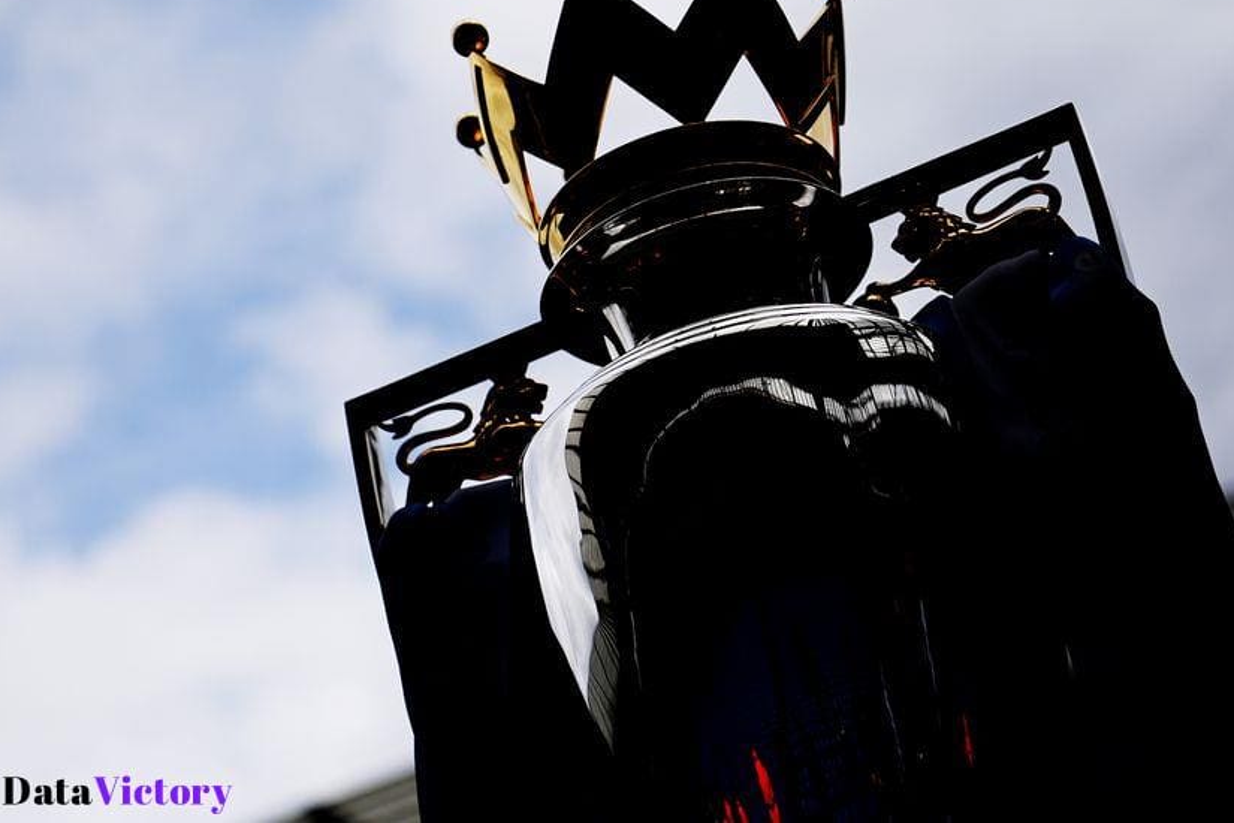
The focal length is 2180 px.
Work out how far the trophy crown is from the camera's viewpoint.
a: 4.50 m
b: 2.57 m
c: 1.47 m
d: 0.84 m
c
